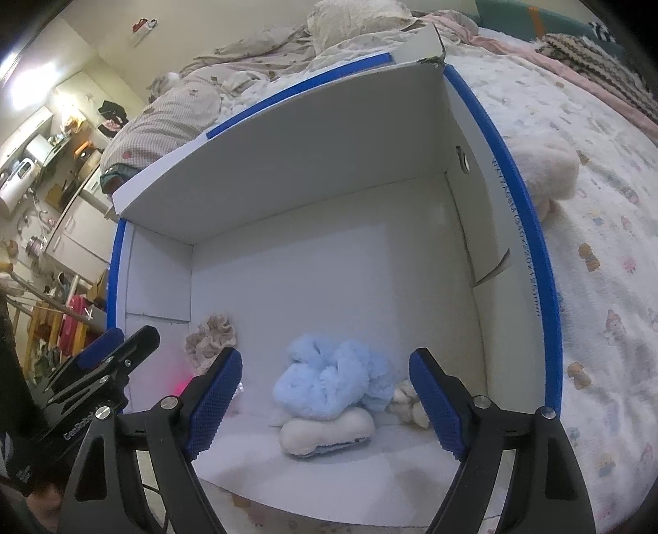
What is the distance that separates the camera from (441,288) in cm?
18.8

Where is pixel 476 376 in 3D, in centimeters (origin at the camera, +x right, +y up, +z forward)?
(11.7, -7.2, 16.4)

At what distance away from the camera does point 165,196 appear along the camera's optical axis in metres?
0.200

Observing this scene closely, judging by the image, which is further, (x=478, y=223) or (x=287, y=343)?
(x=287, y=343)

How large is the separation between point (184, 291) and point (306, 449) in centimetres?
25.3

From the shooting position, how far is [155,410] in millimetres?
61

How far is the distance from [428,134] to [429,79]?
0.052 meters

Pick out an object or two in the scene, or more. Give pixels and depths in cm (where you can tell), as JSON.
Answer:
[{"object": "beige scrunchie", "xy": [212, 339], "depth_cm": 23.3}, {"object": "pale pink plush", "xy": [543, 173]}, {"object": "fluffy blue scrunchie", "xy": [333, 376], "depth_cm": 15.2}, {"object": "cream scrunchie", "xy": [407, 401], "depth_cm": 17.3}]

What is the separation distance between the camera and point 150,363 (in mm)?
225

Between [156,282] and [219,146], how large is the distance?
0.613 ft

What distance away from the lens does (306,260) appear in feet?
0.787

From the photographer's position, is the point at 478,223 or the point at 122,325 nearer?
the point at 478,223

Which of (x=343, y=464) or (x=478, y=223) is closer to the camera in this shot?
(x=343, y=464)

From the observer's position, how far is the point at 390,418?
0.182 metres

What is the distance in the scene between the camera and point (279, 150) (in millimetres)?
171

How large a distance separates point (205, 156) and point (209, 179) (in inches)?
1.14

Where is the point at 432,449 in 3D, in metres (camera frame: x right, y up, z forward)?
(0.069, -0.107, 0.129)

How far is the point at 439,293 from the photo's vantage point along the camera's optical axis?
0.188 m
